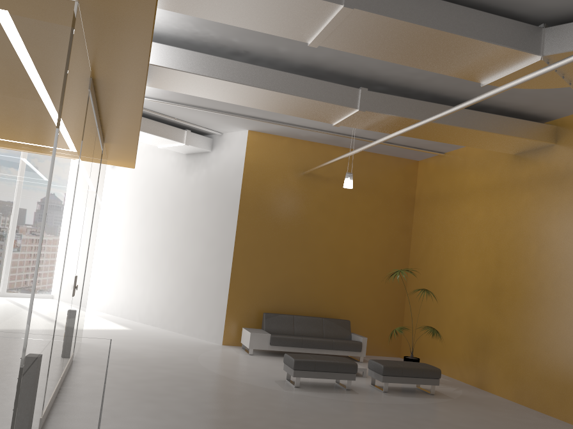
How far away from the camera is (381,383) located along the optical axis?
9.26 meters

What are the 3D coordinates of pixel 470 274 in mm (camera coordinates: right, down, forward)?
(3427, 1115, 10508)

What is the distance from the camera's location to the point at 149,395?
22.4ft

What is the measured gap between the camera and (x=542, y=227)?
8838mm

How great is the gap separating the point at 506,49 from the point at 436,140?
3640mm

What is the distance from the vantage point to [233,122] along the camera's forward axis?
37.6 feet

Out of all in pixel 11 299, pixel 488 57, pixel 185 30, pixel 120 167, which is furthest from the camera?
pixel 120 167

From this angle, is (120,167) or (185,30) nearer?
(185,30)

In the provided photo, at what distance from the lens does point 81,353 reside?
29.6 feet

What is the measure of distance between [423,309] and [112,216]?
854 centimetres

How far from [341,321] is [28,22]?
9.39m

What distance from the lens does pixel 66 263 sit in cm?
547

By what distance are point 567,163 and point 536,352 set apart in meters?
2.91

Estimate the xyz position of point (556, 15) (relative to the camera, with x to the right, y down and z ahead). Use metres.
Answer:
(2.69, -1.99, 5.64)

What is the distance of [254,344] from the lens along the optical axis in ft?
35.1

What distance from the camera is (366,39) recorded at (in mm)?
5792

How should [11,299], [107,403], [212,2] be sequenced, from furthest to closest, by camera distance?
1. [107,403]
2. [212,2]
3. [11,299]

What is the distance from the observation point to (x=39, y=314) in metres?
3.97

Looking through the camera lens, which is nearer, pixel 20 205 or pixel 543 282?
pixel 20 205

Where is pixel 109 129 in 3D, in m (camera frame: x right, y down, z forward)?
(-2.38, -1.14, 7.69)

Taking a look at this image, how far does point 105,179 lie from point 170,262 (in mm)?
4148

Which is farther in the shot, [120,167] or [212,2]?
[120,167]

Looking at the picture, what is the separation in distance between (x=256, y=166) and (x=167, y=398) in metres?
6.18
